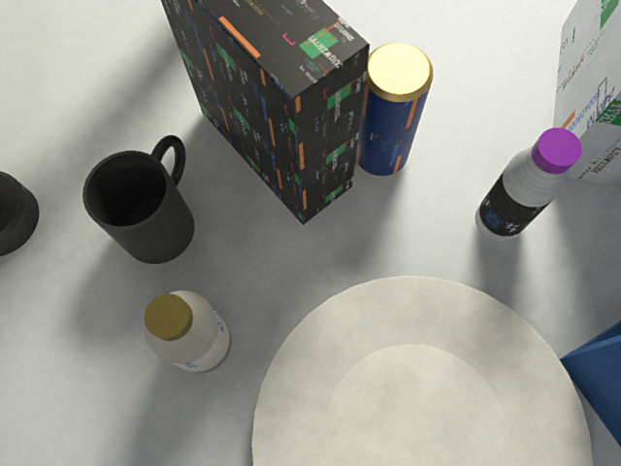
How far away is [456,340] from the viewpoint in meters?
0.47

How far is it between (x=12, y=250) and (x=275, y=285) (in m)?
0.24

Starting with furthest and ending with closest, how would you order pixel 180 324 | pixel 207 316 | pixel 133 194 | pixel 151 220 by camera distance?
pixel 133 194, pixel 151 220, pixel 207 316, pixel 180 324

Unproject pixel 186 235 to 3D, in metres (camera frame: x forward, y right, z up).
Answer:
(0.492, -0.111, -0.002)

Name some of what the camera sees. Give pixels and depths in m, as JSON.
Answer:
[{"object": "bottle", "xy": [528, 184], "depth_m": 0.406}, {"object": "mug", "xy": [137, 197], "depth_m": 0.508}, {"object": "can", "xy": [392, 107], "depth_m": 0.413}, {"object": "box", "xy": [278, 89], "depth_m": 0.326}]

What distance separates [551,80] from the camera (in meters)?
0.56

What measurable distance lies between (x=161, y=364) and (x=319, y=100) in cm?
26.9

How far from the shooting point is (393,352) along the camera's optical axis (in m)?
0.47

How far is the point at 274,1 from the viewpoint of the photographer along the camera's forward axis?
0.34 meters

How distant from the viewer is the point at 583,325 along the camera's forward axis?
1.560 feet

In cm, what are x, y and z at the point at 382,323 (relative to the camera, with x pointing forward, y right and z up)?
(46.9, 6.2, -7.8)

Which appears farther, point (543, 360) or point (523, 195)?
point (543, 360)

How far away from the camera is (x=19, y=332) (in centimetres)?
48.2

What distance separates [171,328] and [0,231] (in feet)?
0.72

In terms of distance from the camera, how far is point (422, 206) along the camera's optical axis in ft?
1.70

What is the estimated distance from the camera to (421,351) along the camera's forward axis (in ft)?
1.53

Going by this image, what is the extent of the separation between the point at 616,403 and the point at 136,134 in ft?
1.59

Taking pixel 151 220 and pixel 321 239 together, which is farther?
pixel 321 239
